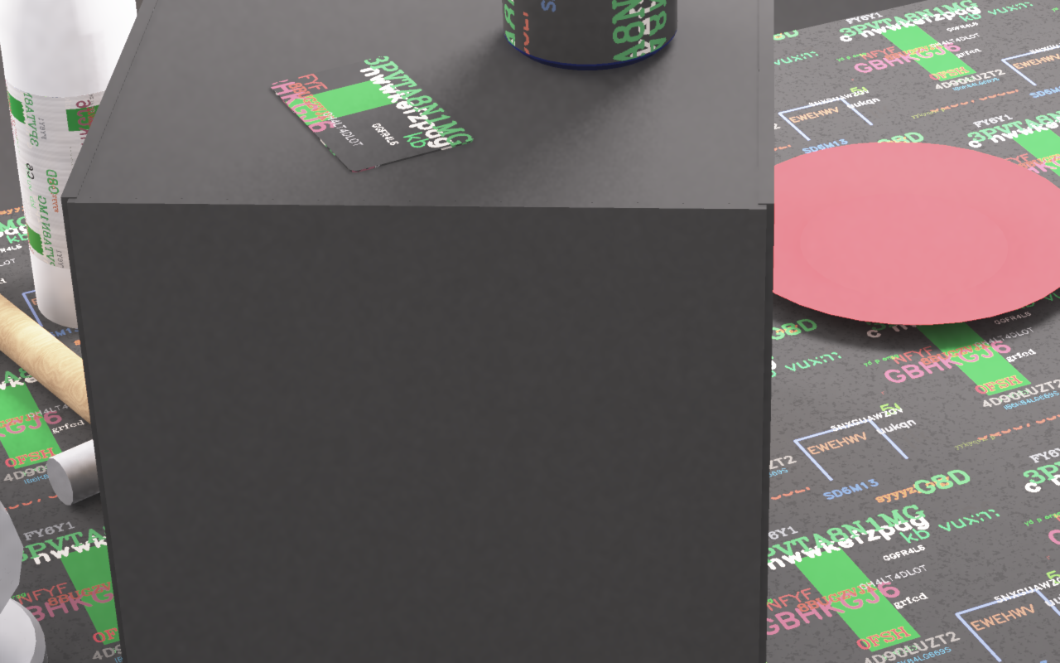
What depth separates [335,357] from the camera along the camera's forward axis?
114.1cm

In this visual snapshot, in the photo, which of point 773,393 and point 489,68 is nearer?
point 489,68

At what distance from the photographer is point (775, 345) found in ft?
5.294

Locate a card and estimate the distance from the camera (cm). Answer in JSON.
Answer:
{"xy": [371, 113], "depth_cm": 116.5}

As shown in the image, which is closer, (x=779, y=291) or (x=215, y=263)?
(x=215, y=263)

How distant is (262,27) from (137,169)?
5.12 inches

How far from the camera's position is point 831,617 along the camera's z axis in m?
1.403

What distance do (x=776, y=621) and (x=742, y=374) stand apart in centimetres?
29.9

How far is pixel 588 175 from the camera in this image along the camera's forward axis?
3.668 feet

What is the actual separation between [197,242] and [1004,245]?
705 millimetres

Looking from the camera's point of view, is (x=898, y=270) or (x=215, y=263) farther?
(x=898, y=270)

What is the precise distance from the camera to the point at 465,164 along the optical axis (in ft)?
3.702

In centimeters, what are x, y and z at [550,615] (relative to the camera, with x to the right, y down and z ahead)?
(0.9, 11.9, 120.3)

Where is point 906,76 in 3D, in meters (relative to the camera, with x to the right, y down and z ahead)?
(0.247, -0.167, 1.886)

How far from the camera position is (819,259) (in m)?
1.683

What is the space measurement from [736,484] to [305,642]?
0.201 m

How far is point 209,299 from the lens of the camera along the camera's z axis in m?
1.131

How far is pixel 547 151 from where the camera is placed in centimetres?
113.6
